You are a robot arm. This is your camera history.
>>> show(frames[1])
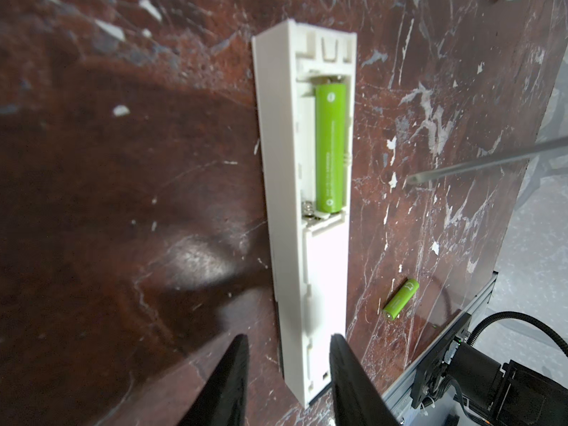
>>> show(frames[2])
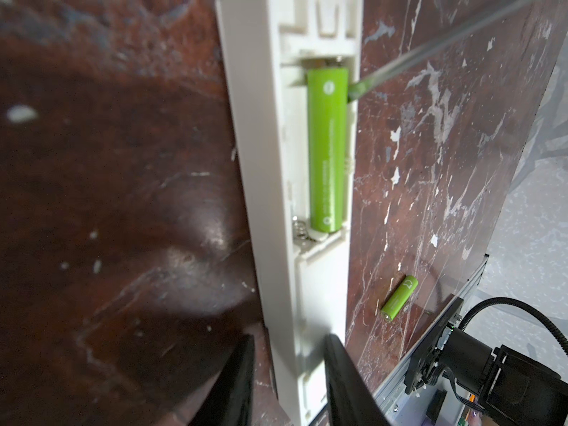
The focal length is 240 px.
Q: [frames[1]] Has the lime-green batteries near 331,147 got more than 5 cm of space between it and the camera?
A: Yep.
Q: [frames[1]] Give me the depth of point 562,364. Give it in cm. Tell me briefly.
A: 49 cm or so.
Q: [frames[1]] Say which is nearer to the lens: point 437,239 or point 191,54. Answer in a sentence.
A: That would be point 191,54.
